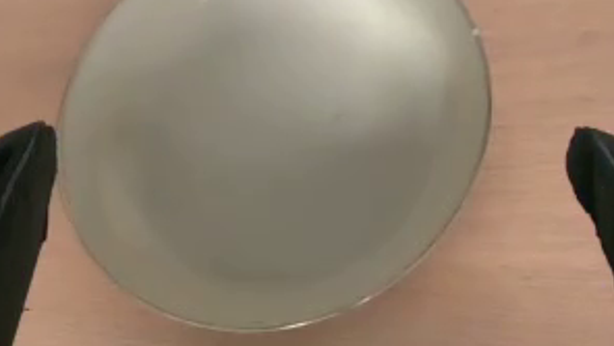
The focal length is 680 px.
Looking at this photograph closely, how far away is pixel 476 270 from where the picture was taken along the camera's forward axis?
0.712 feet

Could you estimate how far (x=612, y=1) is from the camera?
245mm

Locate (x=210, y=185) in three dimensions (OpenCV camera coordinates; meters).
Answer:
(-0.035, 0.004, 0.244)

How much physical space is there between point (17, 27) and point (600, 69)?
236 millimetres

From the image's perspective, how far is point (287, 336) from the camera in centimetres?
22.0

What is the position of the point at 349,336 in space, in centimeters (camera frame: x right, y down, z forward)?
(1.3, 5.1, 21.6)

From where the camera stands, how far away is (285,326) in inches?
8.22

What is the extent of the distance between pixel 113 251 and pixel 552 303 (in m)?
0.142

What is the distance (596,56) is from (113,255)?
178 mm

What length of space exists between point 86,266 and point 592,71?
7.43 inches

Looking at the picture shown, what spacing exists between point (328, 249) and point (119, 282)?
0.070 m

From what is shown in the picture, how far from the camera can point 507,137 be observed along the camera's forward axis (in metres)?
0.232

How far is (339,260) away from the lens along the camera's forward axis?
224mm

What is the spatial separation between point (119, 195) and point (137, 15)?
0.075 metres

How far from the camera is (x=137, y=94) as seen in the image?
0.872ft

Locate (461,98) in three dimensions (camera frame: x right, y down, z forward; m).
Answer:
(0.052, -0.026, 0.234)

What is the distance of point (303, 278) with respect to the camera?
0.734ft

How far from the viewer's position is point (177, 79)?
10.43 inches
